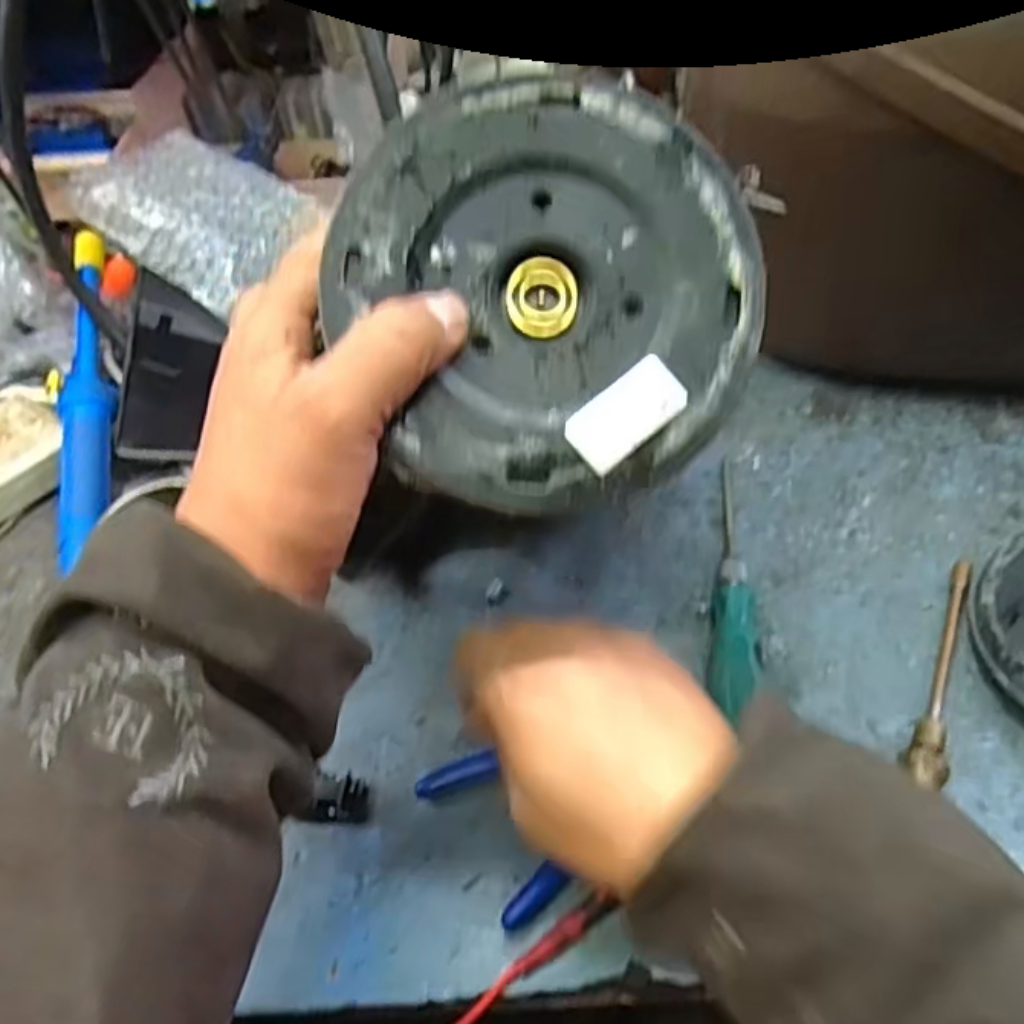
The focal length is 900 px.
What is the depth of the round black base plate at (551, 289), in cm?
30.7
